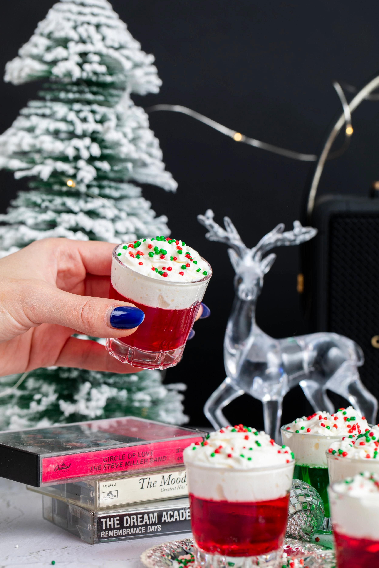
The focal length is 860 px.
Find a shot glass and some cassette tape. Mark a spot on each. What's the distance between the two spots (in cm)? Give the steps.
Shot glass: at (158, 316), depth ≈ 47.0 cm
Cassette tape: at (120, 489), depth ≈ 47.9 cm
Difference in the image plane ≈ 9.9 cm
Depth difference = 47.9 - 47.0 = 0.9 cm
Straight-line distance = sqrt(difference in the image plane^2 + depth difference^2) = sqrt(9.9^2 + 0.9^2) = 9.9 cm
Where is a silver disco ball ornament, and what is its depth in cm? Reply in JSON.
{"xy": [304, 511], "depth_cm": 45.5}
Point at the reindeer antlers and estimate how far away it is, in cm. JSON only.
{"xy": [263, 243], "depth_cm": 66.8}
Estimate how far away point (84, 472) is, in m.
0.471
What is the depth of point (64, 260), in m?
0.562
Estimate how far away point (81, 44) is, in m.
0.692
